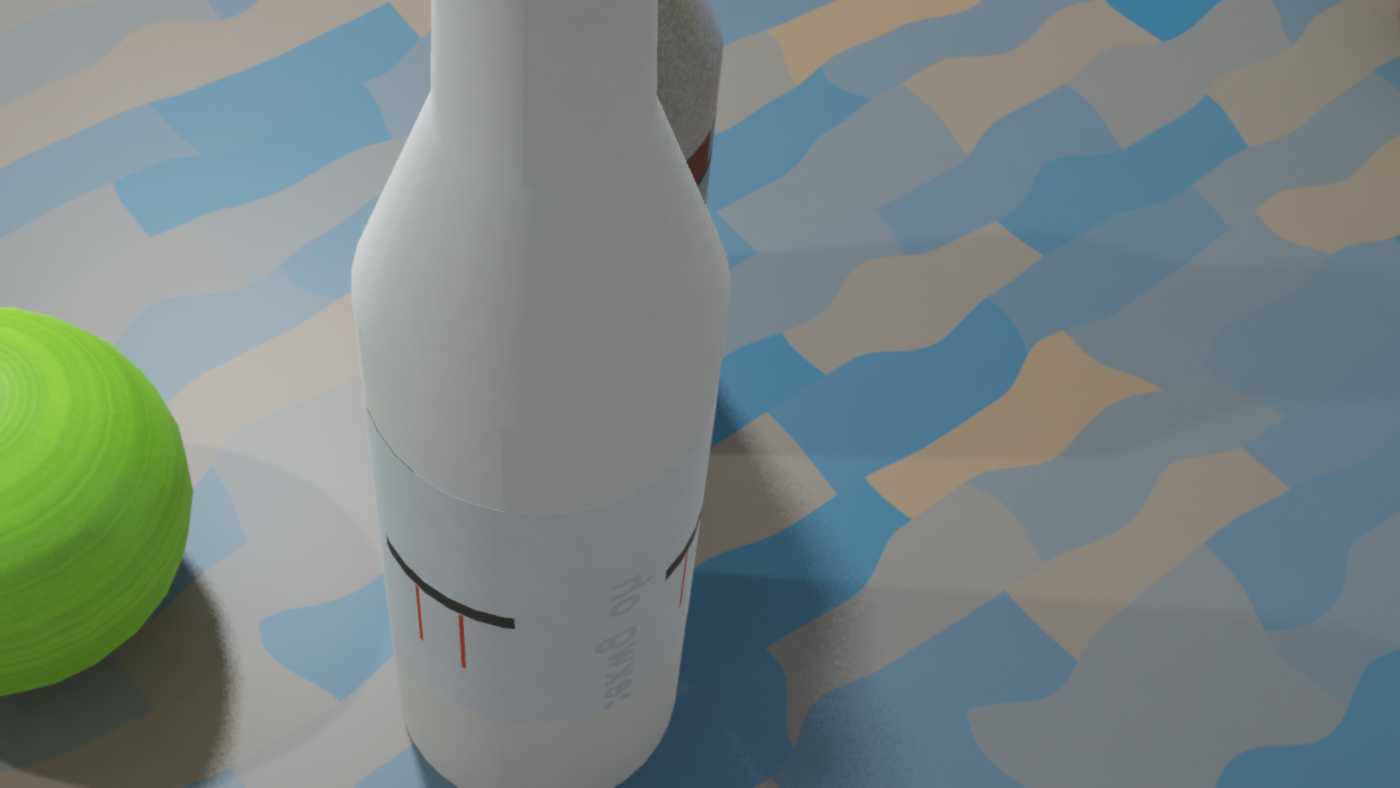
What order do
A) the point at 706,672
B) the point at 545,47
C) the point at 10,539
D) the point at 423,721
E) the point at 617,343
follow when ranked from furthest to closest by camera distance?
the point at 706,672
the point at 423,721
the point at 10,539
the point at 617,343
the point at 545,47

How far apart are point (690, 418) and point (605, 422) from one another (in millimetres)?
22

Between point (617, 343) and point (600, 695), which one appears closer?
point (617, 343)

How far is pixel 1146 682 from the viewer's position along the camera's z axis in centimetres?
42.7

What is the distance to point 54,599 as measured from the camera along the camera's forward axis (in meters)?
0.363

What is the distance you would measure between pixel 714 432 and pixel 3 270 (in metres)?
0.179

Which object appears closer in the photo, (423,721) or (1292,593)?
(423,721)

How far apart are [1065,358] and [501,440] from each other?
22.5cm

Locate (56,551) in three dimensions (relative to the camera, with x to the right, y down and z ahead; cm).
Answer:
(-12.1, 3.0, 36.0)

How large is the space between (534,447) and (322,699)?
144mm

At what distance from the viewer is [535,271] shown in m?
0.272

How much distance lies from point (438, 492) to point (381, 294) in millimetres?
37

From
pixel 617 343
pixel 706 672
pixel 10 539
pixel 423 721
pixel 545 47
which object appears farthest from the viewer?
pixel 706 672

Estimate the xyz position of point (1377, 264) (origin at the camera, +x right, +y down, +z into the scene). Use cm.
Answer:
(17.8, -3.4, 50.5)

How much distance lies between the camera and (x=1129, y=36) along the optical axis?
1.800ft

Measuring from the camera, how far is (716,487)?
0.449 m

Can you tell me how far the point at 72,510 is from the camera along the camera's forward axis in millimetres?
362

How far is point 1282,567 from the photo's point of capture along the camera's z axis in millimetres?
447

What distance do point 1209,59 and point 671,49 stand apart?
23.7 centimetres

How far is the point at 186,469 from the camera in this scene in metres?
0.393

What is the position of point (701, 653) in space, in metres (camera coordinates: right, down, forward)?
(0.000, 0.057, 0.423)

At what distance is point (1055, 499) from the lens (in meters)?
0.454

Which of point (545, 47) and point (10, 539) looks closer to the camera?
point (545, 47)
